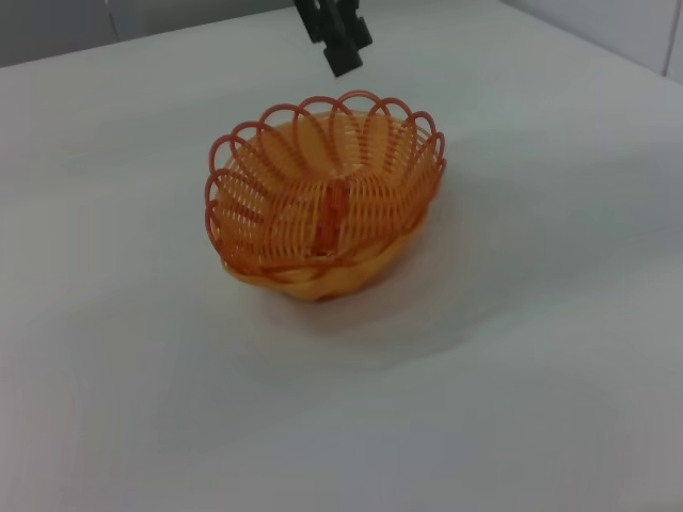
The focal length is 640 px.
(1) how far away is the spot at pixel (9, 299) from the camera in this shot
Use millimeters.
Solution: Depth: 376 millimetres.
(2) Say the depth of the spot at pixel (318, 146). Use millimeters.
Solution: Roughly 410 millimetres.
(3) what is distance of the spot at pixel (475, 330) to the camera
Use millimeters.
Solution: It's about 322 millimetres away.
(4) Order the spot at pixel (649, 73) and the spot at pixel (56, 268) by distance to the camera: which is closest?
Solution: I'd say the spot at pixel (56, 268).
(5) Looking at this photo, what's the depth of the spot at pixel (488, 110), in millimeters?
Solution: It's 516 millimetres away.
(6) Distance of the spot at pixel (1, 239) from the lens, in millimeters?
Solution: Around 428 millimetres.
